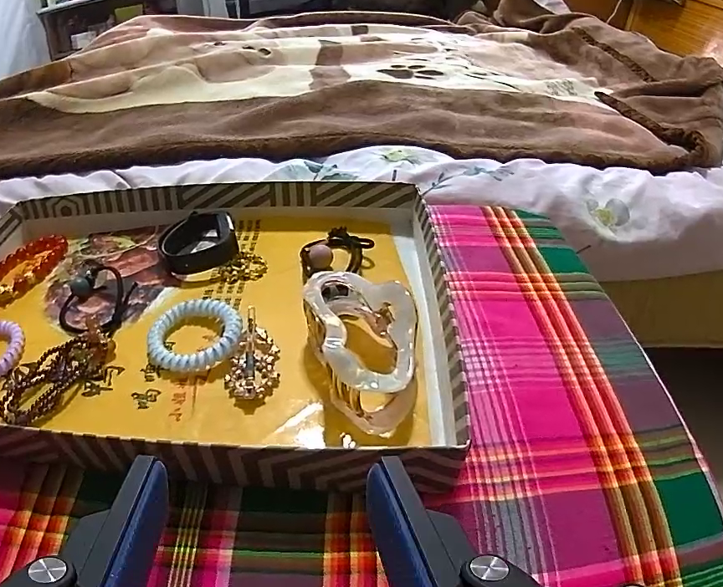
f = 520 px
the point at (397, 344) z distance from camera - 23 cm
3D dist the point at (397, 344) to the point at (243, 574) - 12 cm
the point at (442, 457) camera distance - 19 cm
lens-to-point at (537, 454) distance - 23 cm
